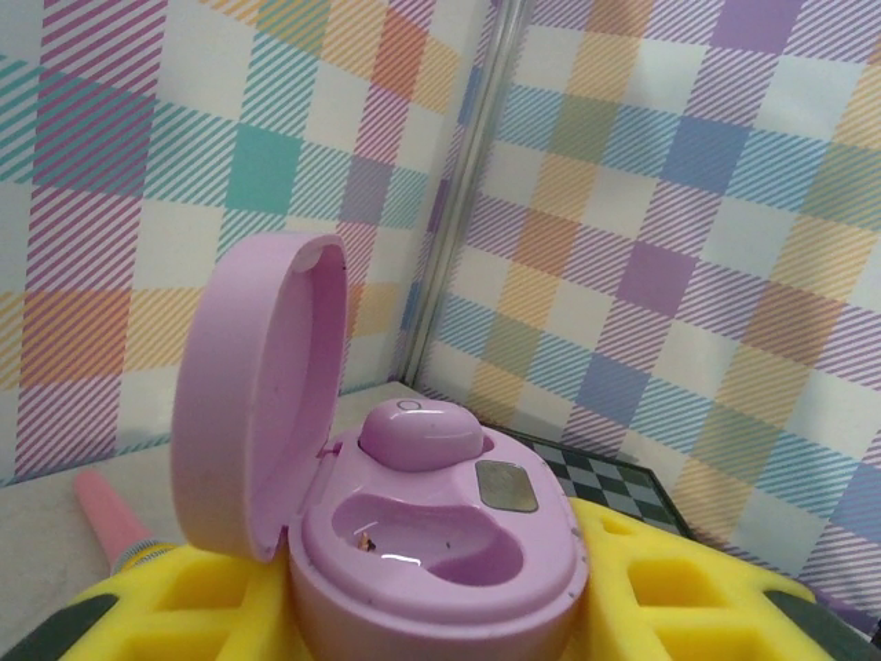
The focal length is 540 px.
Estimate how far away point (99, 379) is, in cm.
51.9
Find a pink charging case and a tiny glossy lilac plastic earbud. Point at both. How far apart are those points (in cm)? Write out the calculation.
Pink charging case: at (430, 530), depth ≈ 7.3 cm
Tiny glossy lilac plastic earbud: at (410, 434), depth ≈ 8.5 cm
Difference in the image plane ≈ 1.1 cm
Depth difference = 8.5 - 7.3 = 1.2 cm
Straight-line distance = √(difference in the image plane² + depth difference²) = √(1.1² + 1.2²) = 1.6 cm
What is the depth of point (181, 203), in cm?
52.3
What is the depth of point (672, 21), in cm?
72.8
